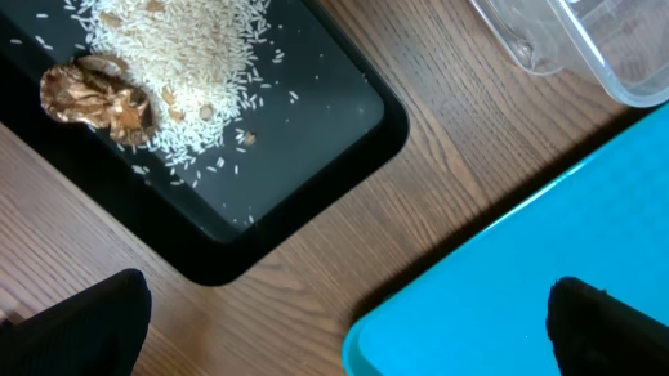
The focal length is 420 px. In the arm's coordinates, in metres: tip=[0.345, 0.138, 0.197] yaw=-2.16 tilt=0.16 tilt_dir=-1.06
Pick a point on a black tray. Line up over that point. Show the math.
Black tray: at (330, 137)
Where the gripper would land: (329, 103)
Offset right in the image: about 0.001 m
Offset up in the image: about -0.025 m
Image right, in the arm's axes = (cos(yaw), sin(yaw)) = (cos(-2.16), sin(-2.16)) = (-0.556, -0.831)
Image up, in the arm's axes = (-sin(yaw), cos(yaw)) = (0.831, -0.556)
Move = offset right * image right + offset up * image up = 0.001 * (-0.556, -0.831) + (-0.025) * (0.831, -0.556) = (-0.021, 0.013) m
Target = tip + move = (0.345, 0.138) + (-0.021, 0.013) = (0.324, 0.151) m
Length of the move = sqrt((-0.021)^2 + 0.013^2) = 0.025 m
Lined up to begin with (within 0.02 m)? 0.025 >= 0.02, so no
